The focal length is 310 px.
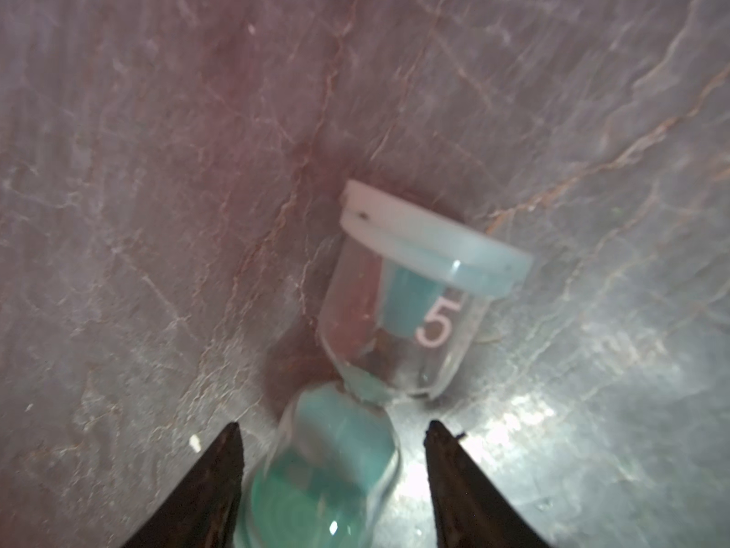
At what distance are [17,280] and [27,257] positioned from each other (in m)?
0.014

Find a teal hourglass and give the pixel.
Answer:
(415,304)

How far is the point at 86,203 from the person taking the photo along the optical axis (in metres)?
0.113

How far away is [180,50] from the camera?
0.097 meters

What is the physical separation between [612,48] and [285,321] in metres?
0.116

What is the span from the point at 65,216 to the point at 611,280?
0.197m

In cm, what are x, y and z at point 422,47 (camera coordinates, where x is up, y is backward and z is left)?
(5.9, -8.8, -1.6)

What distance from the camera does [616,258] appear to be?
0.092m

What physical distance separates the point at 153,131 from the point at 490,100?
0.112 m

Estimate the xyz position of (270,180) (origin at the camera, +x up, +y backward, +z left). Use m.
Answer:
(0.030, -0.101, 0.032)

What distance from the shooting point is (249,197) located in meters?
0.103

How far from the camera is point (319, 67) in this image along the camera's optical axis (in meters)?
0.092

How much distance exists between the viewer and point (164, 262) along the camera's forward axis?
11.3 cm

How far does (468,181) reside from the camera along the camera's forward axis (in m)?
0.093

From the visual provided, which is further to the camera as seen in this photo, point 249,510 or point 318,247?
point 318,247

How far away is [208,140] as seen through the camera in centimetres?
10.1

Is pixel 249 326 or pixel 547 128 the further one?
pixel 249 326
